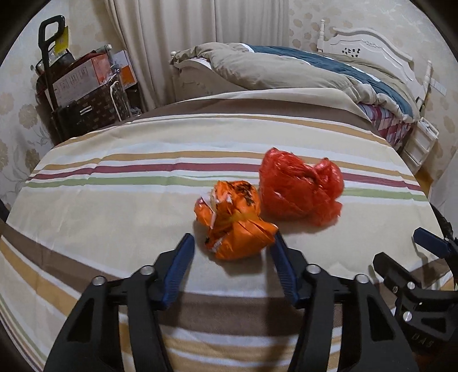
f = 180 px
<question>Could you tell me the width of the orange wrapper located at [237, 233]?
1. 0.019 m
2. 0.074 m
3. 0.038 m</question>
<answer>3.</answer>
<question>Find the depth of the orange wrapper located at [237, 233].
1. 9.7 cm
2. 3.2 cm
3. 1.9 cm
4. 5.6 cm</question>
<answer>1.</answer>
